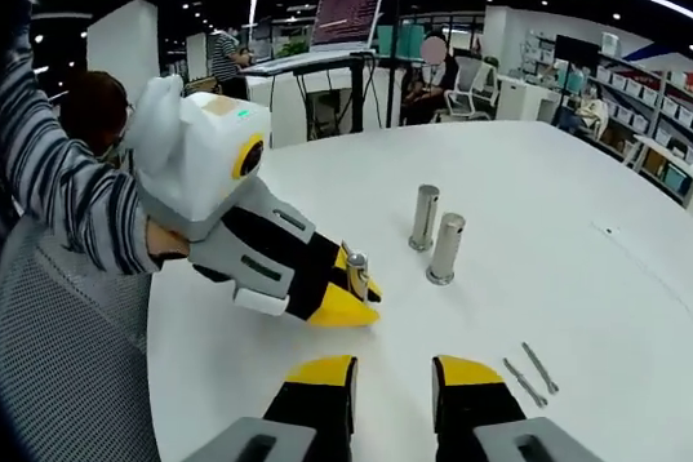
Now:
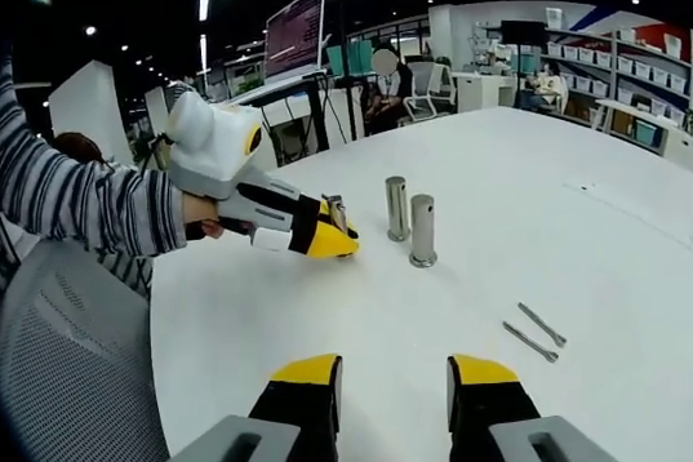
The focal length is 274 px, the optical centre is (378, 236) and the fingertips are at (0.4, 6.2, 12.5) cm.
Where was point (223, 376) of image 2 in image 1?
[224, 385]
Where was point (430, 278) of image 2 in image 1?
[443, 296]
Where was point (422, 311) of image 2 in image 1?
[429, 331]
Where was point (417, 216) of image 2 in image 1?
[444, 234]
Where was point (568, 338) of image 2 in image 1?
[560, 388]
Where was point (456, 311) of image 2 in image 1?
[462, 337]
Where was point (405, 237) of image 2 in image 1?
[426, 247]
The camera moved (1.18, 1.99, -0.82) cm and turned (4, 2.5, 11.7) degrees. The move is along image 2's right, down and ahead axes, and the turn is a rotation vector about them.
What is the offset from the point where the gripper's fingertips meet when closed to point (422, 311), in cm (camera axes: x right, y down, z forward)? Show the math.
Match in image 1: (429, 331)
Lens distortion: too large to triangulate
Depth by eye ≈ 20.7 cm
Right of the camera ≈ 3.4 cm
Down from the camera ≈ 5.9 cm
Offset = (right, down, depth) - fingertips = (3.4, 5.9, 20.7) - (0.4, 6.2, 12.5) = (3.0, -0.3, 8.2) cm
Between the fingers? no
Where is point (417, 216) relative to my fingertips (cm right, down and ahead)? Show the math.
Match in image 1: (444, 234)
Lens distortion: small
With the camera's turn undone = (444, 234) rotated by (-4, -2.5, -11.7) degrees = (432, 241)
Disparity in y = 241 - 216 = 25 px
Pixels from centre = 241 - 236 = 5 px
Depth = (focal length * move down - pixels from centre * move ahead) / disparity = (274 * 1.99 - 5 * (-0.82)) / 25 = (545.26 - (-4.1)) / 25 = 549.36 / 25 = 22.0 cm
Right of the camera = (x - centre x) * depth / focal length = (417 - 378) * 22.0 / 274 = 3.1 cm
Down from the camera = (y - centre y) * depth / focal length = (216 - 236) * 22.0 / 274 = -1.6 cm
Offset = (right, down, depth) - fingertips = (3.1, -1.6, 22.0) - (0.4, 6.2, 12.5) = (2.7, -7.8, 9.5) cm
Between the fingers? no
